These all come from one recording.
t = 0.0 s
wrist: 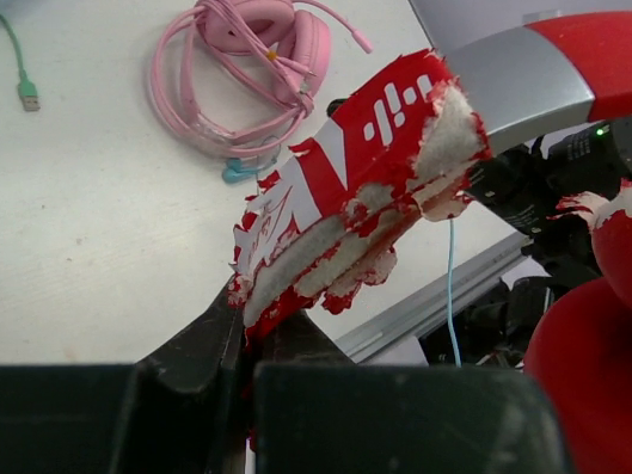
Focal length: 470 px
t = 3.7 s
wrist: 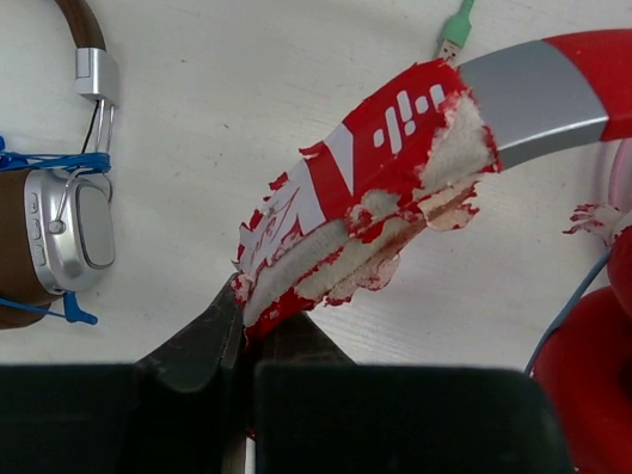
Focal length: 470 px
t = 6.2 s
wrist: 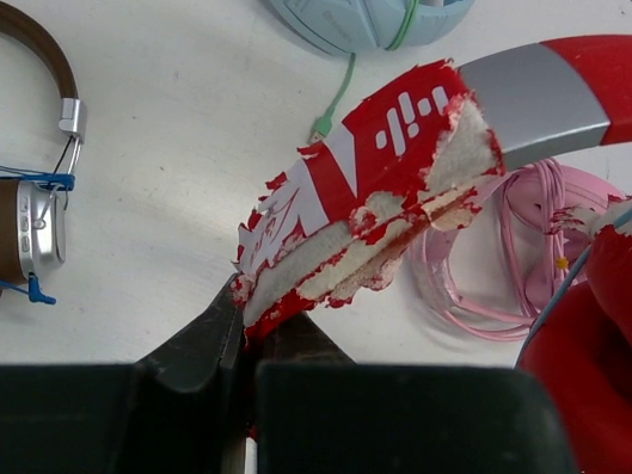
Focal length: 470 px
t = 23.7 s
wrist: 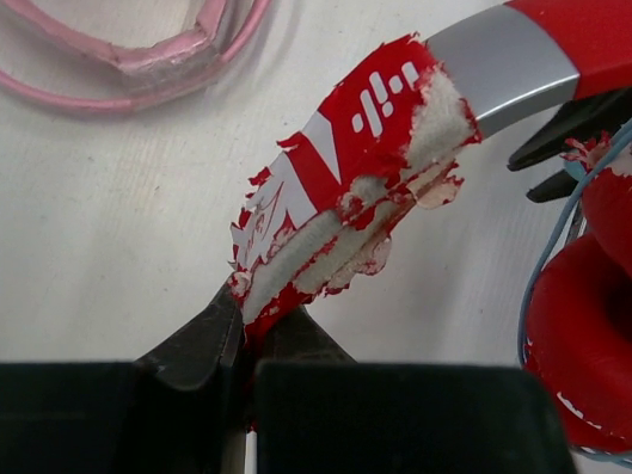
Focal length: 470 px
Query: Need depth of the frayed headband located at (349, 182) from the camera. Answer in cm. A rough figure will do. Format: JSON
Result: {"answer_cm": 8}
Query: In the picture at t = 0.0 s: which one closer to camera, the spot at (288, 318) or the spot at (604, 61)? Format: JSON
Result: {"answer": "spot at (604, 61)"}
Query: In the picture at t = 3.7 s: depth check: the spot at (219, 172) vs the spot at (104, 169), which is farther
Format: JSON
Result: {"answer": "spot at (219, 172)"}
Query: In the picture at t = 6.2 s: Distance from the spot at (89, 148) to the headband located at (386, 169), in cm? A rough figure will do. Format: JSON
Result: {"answer_cm": 36}
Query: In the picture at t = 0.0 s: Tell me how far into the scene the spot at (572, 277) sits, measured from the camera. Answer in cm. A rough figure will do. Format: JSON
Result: {"answer_cm": 42}
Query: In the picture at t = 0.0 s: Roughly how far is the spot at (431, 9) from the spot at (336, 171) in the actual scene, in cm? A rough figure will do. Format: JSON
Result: {"answer_cm": 90}
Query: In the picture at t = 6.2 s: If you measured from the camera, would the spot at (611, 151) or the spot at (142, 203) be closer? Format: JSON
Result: {"answer": "spot at (142, 203)"}
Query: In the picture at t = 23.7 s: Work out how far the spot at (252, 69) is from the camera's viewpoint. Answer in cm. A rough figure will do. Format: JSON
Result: {"answer_cm": 27}
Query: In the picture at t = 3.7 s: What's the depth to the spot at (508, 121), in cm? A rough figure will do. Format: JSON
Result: {"answer_cm": 7}
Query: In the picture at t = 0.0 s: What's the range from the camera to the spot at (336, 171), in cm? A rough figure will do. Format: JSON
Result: {"answer_cm": 8}
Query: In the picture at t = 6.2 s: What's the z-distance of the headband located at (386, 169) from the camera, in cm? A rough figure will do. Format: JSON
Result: {"answer_cm": 7}
